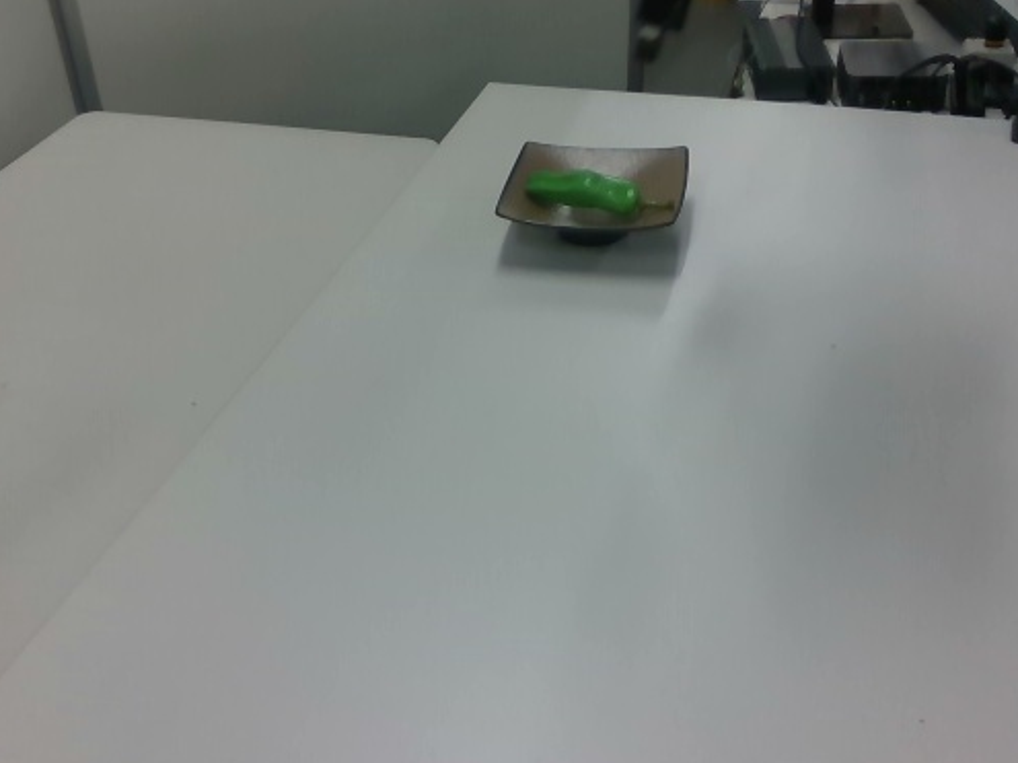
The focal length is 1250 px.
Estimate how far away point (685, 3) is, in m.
1.278
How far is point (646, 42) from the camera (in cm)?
121.5
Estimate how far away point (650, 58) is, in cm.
123.0
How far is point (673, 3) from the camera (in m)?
1.194
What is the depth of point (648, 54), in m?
1.222
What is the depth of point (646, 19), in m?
1.185
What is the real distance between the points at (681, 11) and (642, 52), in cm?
10.0
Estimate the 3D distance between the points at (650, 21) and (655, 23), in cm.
0.4
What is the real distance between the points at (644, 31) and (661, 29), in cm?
1.6
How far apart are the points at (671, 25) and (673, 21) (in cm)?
0.5
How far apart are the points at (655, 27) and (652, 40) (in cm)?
1.3
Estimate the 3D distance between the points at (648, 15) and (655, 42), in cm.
3.5
